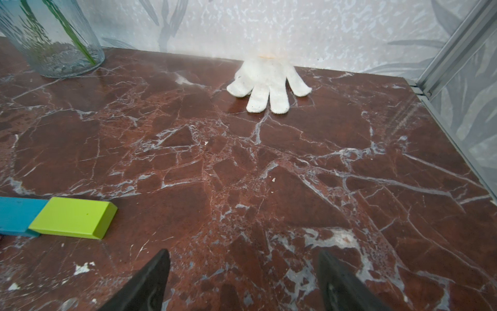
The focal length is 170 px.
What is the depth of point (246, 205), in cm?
19.0
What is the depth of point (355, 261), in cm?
15.9
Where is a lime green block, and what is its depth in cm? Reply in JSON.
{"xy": [70, 217], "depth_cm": 16.4}
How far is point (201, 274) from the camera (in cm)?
15.2
